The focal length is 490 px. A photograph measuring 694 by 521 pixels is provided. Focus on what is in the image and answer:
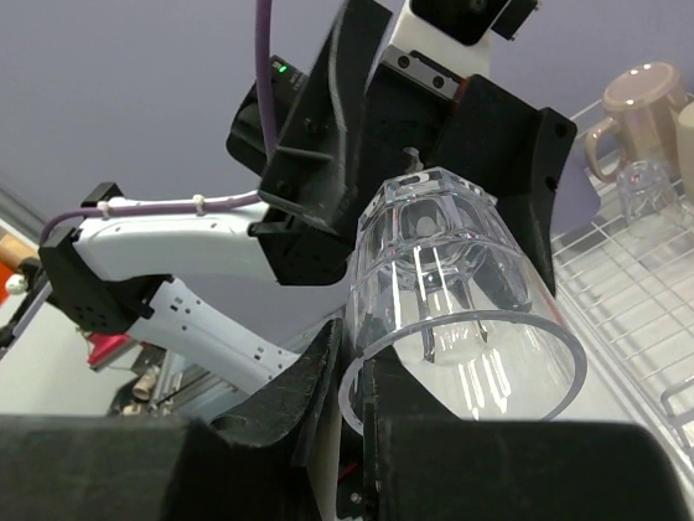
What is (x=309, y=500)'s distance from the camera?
0.063 metres

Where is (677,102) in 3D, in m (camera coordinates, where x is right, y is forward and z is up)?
(0.374, 0.532, 0.179)

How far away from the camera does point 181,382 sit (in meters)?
1.093

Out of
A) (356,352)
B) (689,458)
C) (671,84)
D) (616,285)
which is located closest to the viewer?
(356,352)

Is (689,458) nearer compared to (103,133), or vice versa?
(689,458)

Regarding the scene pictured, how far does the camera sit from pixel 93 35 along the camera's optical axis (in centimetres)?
62.2

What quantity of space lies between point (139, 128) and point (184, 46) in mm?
131

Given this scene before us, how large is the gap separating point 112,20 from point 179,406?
73.2 cm

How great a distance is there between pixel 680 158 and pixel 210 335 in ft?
1.773

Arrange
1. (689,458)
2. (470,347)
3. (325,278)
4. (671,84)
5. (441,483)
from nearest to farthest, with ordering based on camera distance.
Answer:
(441,483) < (470,347) < (325,278) < (689,458) < (671,84)

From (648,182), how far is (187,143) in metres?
0.593

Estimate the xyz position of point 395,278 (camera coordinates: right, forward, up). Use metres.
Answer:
(0.013, 0.133, -0.005)

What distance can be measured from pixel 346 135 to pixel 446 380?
92 mm

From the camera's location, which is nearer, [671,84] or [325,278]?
[325,278]

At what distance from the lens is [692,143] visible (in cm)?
47.8

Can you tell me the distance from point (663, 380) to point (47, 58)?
2.643 feet

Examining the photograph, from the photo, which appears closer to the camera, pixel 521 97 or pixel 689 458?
pixel 689 458

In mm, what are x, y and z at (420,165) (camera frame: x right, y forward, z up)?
(36, 237, 46)

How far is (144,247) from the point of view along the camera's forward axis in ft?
1.355

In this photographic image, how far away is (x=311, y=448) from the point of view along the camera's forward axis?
6.4cm

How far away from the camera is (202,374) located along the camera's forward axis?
106.2 cm

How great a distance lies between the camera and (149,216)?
42.1cm

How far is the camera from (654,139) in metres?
0.556
